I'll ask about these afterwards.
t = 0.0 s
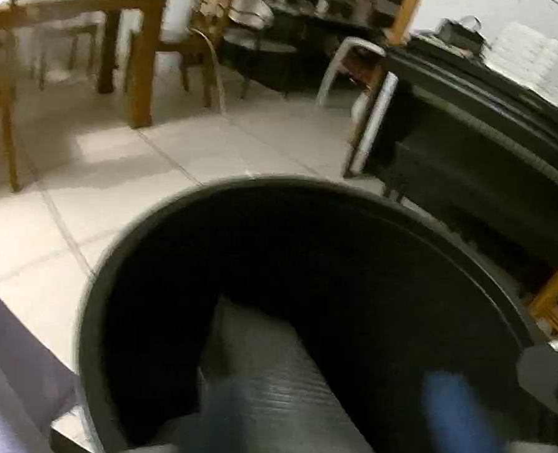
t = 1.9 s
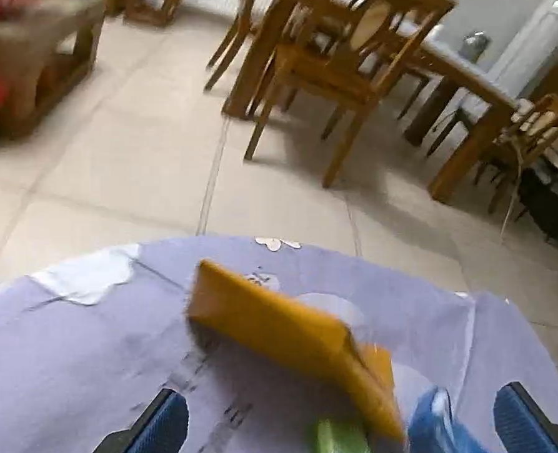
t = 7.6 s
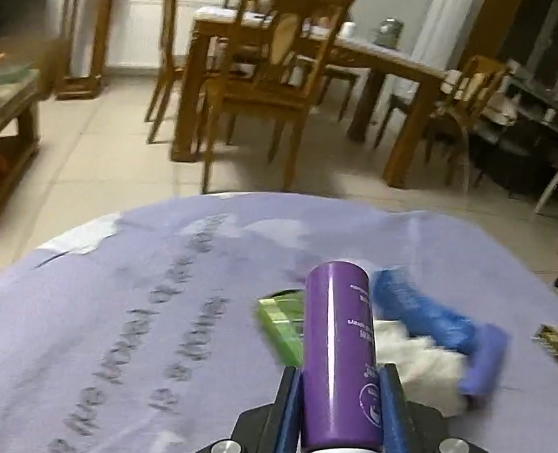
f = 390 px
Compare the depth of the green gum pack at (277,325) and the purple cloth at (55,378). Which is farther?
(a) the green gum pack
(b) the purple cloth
(a) the green gum pack

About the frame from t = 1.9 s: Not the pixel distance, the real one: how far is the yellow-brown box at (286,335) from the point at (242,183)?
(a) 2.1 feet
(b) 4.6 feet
(b) 4.6 feet

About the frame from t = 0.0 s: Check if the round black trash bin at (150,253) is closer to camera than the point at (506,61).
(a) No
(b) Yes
(b) Yes

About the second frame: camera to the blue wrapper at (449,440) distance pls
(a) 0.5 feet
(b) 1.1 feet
(a) 0.5 feet

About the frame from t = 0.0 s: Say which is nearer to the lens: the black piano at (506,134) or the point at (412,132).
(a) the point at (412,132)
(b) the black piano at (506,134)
(b) the black piano at (506,134)

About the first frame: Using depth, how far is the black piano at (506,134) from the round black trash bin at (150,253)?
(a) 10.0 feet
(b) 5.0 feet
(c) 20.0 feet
(b) 5.0 feet

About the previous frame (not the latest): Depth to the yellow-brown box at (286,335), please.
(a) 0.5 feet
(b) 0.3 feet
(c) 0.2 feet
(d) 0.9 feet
(a) 0.5 feet

